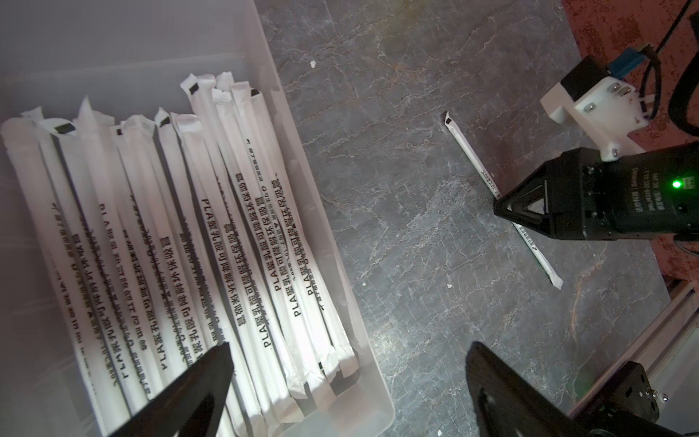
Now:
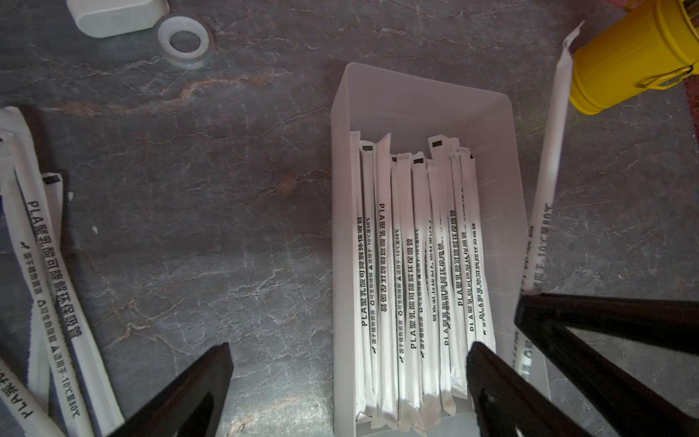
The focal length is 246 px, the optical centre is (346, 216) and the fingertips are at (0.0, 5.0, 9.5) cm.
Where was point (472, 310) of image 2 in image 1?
[293, 290]
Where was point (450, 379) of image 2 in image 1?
[285, 382]
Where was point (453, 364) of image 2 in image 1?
[284, 364]
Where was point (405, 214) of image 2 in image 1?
[155, 204]
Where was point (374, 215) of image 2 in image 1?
[99, 223]
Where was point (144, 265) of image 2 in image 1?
out of view
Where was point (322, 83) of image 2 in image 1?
out of view
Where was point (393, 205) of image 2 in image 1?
[134, 195]
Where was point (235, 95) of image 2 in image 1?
out of view
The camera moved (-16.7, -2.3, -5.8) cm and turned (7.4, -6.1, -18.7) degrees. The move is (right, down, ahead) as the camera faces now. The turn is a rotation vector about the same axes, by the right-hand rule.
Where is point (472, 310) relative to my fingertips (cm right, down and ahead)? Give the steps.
Same point in image 1: (293, 290)
Lens distortion: small
Corrected for the turn = (293, 290) rotated by (-7.4, 6.1, 18.7) degrees = (291, 306)
Shift in x = 291 - 472 = -181 px
Pixels from centre = 291 - 346 = -55 px
Depth = (focal length * move right - pixels from centre * move ahead) / shift = (246 * (-16.7) - (-55) * (-5.8)) / (-181) = (-4108.2 - 319) / (-181) = -4427.2 / (-181) = 24.5 cm
Right of the camera: about 12.6 cm
Down from the camera: about 8.8 cm
From the fingertips = (right, down, depth) - fingertips = (12.6, 8.8, 24.5) - (0.0, 5.0, 9.5) = (12.6, 3.8, 15.0) cm
Between the fingers? no
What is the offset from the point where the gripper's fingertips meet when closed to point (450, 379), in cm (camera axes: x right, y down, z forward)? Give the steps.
Same point in image 1: (285, 382)
Lens distortion: small
Corrected for the turn = (285, 382) rotated by (-7.4, 6.1, 18.7) degrees = (249, 398)
Shift in x = 249 - 450 = -201 px
Pixels from centre = 249 - 346 = -97 px
Depth = (focal length * move right - pixels from centre * move ahead) / shift = (246 * (-16.7) - (-97) * (-5.8)) / (-201) = (-4108.2 - 562.6) / (-201) = -4670.8 / (-201) = 23.2 cm
Right of the camera: about 9.9 cm
Down from the camera: about 14.5 cm
From the fingertips = (right, down, depth) - fingertips = (9.9, 14.5, 23.2) - (0.0, 5.0, 9.5) = (9.9, 9.5, 13.7) cm
Between the fingers? no
